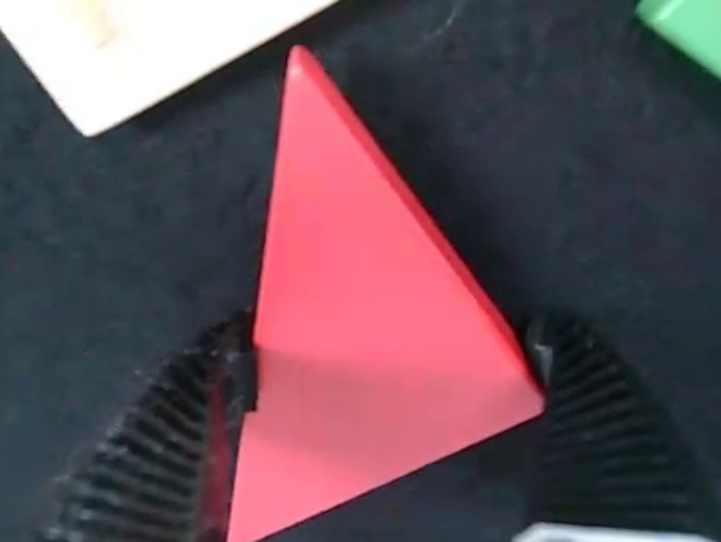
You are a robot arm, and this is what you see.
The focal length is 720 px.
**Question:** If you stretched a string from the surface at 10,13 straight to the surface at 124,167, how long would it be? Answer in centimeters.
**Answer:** ~2.8 cm

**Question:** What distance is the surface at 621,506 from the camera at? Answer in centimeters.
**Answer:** ~8.6 cm

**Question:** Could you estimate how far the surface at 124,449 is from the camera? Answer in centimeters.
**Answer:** ~9.5 cm

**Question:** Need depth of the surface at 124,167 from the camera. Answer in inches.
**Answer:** ~4.6 in

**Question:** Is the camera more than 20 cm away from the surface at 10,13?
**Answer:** no

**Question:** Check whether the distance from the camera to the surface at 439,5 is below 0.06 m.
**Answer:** no

